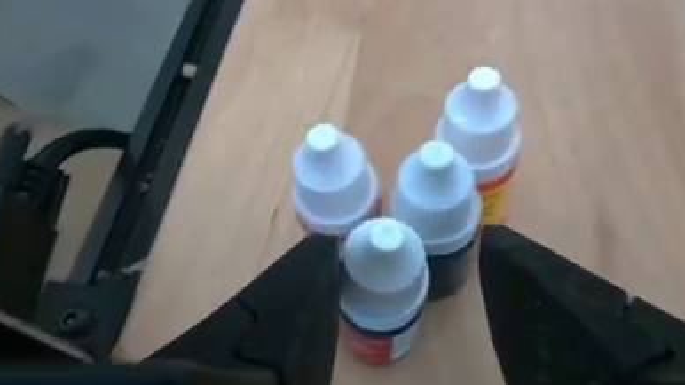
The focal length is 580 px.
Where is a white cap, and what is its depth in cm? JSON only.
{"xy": [336, 178], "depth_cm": 10.8}
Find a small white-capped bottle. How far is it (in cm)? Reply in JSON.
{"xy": [478, 126], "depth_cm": 11.3}
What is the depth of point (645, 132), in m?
0.155
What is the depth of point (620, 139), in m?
0.155
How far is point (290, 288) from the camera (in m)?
0.077
